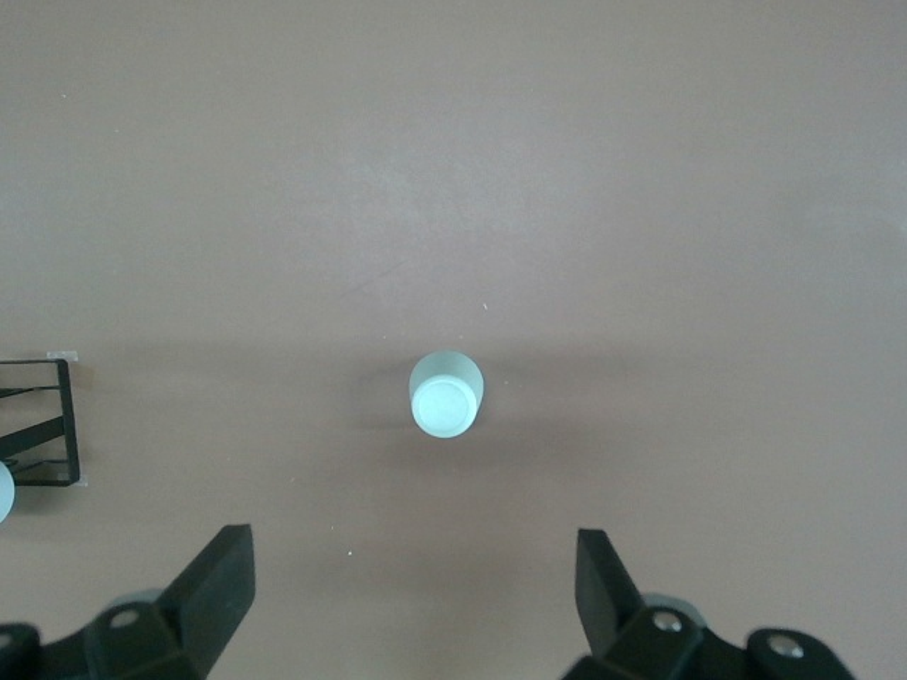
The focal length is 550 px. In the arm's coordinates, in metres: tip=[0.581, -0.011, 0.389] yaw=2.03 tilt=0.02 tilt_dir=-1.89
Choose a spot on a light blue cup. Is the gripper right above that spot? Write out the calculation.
Light blue cup: pixel (445, 381)
Spot straight below the gripper: (445, 373)
Offset right in the picture ≈ -0.001 m
Offset up in the picture ≈ -0.006 m
Picture right, in the arm's axes = (cos(yaw), sin(yaw)) = (cos(2.03), sin(2.03)) = (-0.443, 0.896)
Picture up, in the arm's axes = (-sin(yaw), cos(yaw)) = (-0.896, -0.443)
Move = offset right · picture right + offset up · picture up = -0.001 · (-0.443, 0.896) + (-0.006) · (-0.896, -0.443) = (0.006, 0.002) m
New position = tip + move = (0.581, -0.011) + (0.006, 0.002) = (0.587, -0.009) m
Length of the move = √(0.006² + 0.002²) = 0.006 m
Lined up (within 0.02 m)? 0.006 < 0.02, so yes
